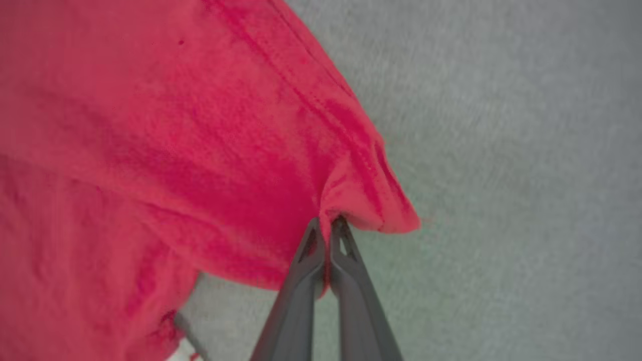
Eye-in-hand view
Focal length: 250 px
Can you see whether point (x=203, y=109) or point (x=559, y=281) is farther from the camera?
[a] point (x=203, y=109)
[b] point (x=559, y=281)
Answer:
b
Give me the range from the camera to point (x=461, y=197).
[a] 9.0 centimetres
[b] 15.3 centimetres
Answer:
b
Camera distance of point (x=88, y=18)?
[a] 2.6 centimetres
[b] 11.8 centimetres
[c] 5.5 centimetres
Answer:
b
